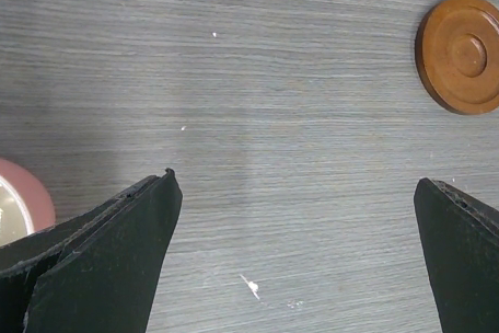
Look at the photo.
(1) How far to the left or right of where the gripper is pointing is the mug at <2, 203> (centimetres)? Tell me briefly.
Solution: Maybe 18.3 cm left.
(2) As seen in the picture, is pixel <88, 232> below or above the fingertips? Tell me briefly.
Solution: In the picture, pixel <88, 232> is below the fingertips.
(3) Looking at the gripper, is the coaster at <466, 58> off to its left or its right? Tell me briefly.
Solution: Right, no doubt.
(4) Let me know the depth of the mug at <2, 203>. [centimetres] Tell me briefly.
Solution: The camera is 26.1 cm from the mug at <2, 203>.
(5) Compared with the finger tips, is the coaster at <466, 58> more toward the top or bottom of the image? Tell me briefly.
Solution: The coaster at <466, 58> is nearer the top of the image than the finger tips.
